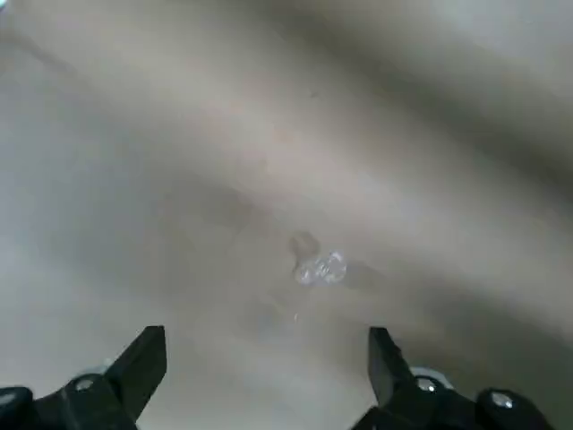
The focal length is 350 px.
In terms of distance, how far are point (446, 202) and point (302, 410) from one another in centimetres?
27.1

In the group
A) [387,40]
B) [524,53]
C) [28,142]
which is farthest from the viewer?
[524,53]

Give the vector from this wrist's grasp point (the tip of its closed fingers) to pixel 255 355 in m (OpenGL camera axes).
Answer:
(-0.022, -0.077, -0.172)

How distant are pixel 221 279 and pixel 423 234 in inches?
8.82

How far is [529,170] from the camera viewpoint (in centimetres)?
42.8

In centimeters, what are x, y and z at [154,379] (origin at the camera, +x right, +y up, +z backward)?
(-5.1, -6.1, -13.1)

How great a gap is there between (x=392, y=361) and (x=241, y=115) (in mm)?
306

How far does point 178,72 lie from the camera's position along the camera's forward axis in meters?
0.35

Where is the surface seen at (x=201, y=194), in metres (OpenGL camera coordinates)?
(-0.084, 0.025, -0.341)

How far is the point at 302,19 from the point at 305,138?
0.470 ft

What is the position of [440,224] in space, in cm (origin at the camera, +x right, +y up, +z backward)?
(17.1, -0.5, -39.0)

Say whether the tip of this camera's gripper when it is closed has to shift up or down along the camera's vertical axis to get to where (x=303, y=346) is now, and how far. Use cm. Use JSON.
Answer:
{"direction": "down", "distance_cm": 7.3}

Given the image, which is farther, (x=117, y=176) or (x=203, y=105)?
(x=203, y=105)

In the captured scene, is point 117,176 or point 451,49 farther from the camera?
point 451,49

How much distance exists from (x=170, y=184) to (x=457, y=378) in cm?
35.7

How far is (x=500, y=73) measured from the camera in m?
0.44

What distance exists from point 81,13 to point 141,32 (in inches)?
2.28

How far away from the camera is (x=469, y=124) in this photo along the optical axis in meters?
0.42

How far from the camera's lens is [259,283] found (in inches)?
13.35

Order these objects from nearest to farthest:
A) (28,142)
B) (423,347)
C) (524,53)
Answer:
(28,142) → (423,347) → (524,53)

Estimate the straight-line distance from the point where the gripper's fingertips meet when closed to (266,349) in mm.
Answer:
190

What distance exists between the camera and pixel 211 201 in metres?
0.34

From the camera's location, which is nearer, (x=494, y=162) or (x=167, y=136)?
(x=167, y=136)

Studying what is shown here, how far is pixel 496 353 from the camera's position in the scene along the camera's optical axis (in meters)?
0.38

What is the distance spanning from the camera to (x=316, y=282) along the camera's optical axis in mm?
351

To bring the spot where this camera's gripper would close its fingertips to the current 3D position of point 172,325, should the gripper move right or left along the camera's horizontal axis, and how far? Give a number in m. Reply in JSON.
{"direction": "left", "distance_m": 0.098}

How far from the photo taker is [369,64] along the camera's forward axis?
40.3 centimetres
